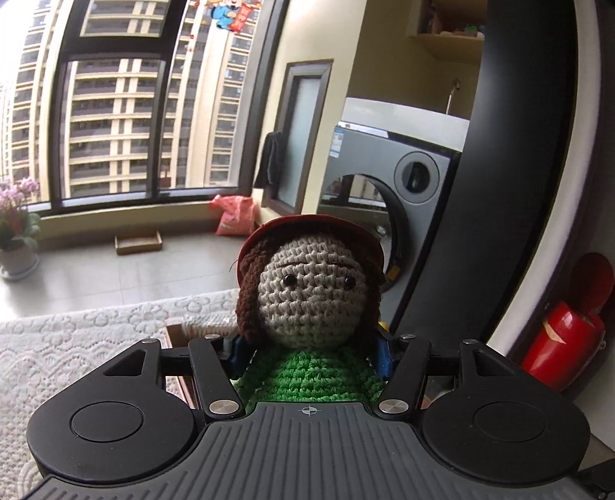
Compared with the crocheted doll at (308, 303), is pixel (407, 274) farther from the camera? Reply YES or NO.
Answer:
YES
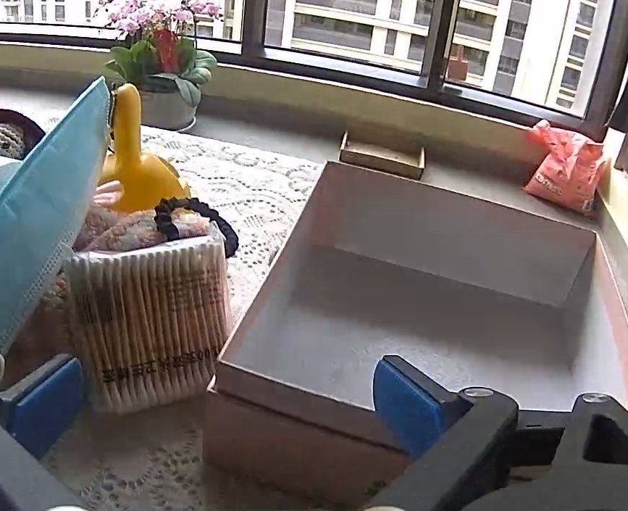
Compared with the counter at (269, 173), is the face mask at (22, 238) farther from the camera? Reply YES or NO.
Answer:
NO
